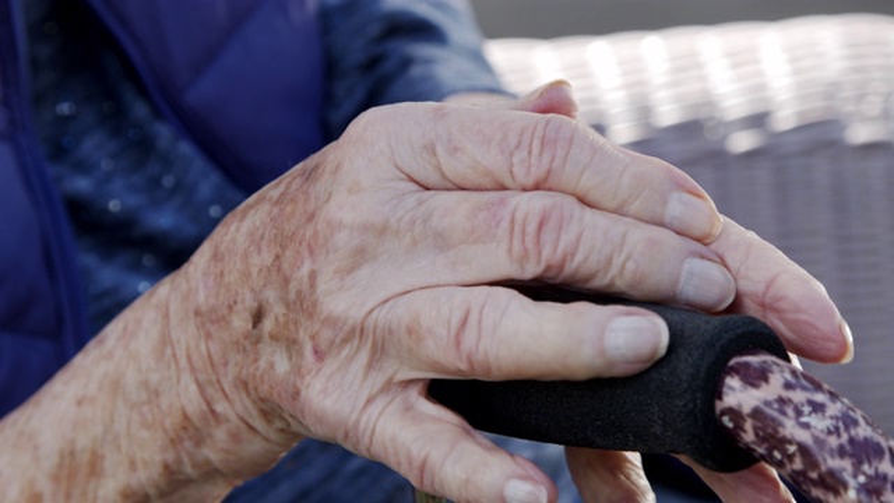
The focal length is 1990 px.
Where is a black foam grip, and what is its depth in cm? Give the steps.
Pixel: (627, 401)
Opposite edges: (435, 398), (787, 359)
Span in the image = sqrt((787 - 435)^2 + (398 - 359)^2) = 354 px
Physical span: about 8.3 cm
Distance from the camera = focal length * physical span / span in the image = 1990 * 8.3 / 354 = 46.7 cm
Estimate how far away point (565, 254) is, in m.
0.50
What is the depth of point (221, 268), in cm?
57.6
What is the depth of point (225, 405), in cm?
57.1
